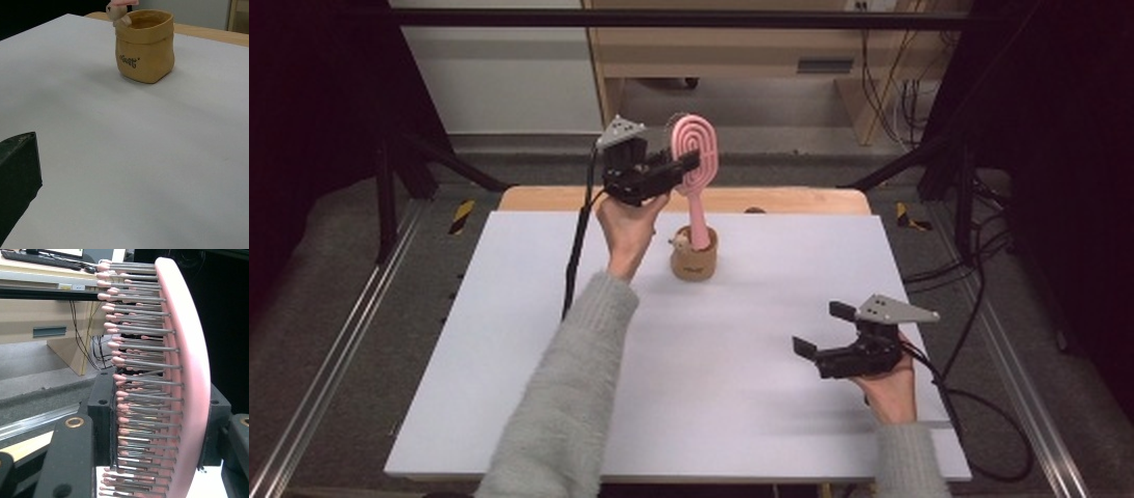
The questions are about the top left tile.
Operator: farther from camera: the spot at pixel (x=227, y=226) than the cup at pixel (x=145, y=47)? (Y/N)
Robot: N
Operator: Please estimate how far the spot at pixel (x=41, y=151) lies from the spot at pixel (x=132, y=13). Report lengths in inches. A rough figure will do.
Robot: About 9 inches
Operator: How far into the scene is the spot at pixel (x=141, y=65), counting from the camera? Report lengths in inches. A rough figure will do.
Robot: About 12 inches
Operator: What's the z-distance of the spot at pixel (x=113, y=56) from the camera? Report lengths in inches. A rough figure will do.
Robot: About 16 inches
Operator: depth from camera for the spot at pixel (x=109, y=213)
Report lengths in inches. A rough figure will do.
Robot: About 7 inches
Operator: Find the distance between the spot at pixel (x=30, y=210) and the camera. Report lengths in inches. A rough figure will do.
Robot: About 8 inches
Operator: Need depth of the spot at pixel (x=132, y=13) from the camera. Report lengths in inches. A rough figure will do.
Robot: About 12 inches
